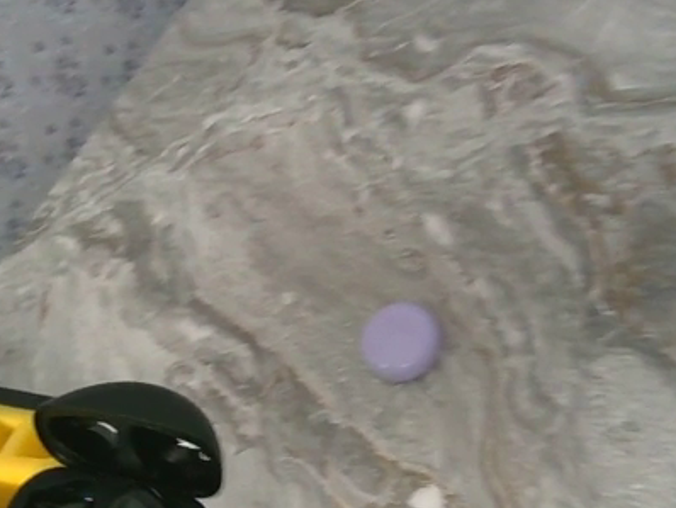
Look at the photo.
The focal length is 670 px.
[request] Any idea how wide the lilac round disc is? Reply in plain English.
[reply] A grasp on the lilac round disc requires a jaw opening of about 1.8 in.
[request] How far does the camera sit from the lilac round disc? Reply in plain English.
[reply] The image puts the lilac round disc at a depth of 15.5 in.
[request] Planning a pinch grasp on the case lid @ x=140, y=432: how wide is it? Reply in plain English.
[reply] The physical width of the case lid @ x=140, y=432 comes out to 0.8 in.
